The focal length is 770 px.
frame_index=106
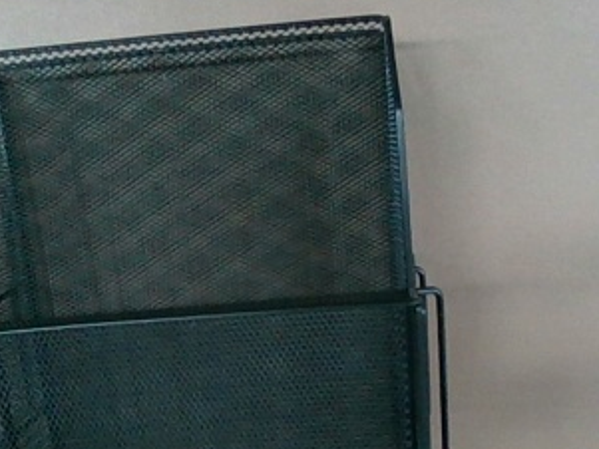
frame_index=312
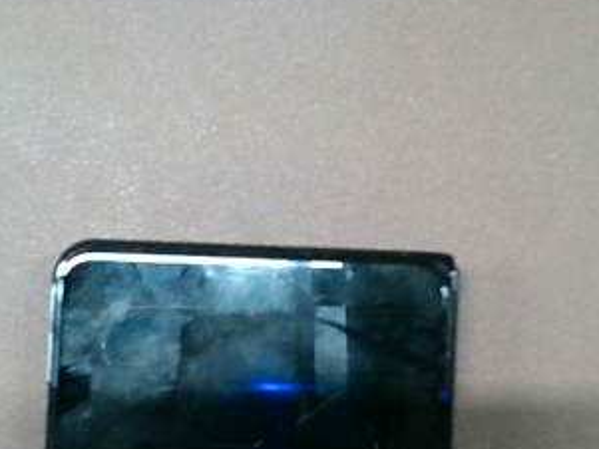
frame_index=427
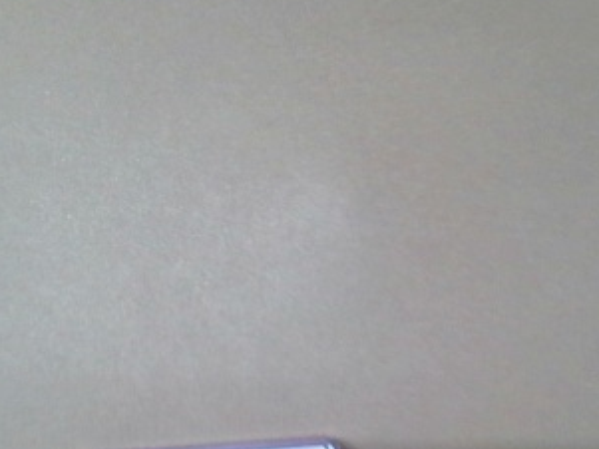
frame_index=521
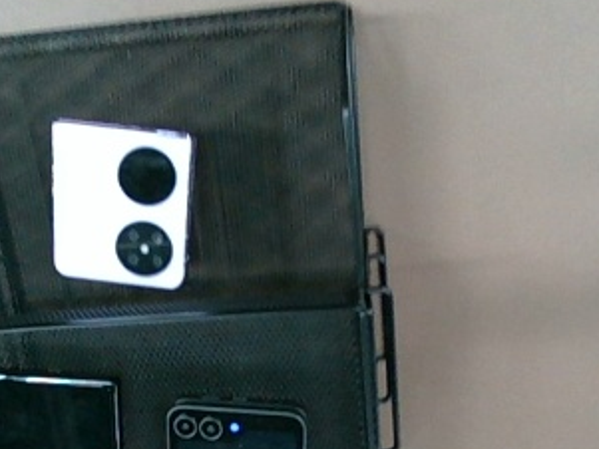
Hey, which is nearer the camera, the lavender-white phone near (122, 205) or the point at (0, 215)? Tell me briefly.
The lavender-white phone near (122, 205).
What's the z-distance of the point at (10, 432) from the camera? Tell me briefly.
The camera is 40 centimetres from the point at (10, 432).
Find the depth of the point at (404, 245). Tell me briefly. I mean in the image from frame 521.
It's about 50 centimetres away.
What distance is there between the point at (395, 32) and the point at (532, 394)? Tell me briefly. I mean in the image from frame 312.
Approximately 7 centimetres.
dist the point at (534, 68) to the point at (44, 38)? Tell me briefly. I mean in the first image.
Somewhere around 30 centimetres.
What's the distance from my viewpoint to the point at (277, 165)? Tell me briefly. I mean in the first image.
Approximately 49 centimetres.
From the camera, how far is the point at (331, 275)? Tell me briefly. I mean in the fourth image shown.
Around 51 centimetres.
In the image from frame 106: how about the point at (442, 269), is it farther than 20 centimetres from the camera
yes
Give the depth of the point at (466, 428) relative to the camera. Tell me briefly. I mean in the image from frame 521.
52 centimetres from the camera.
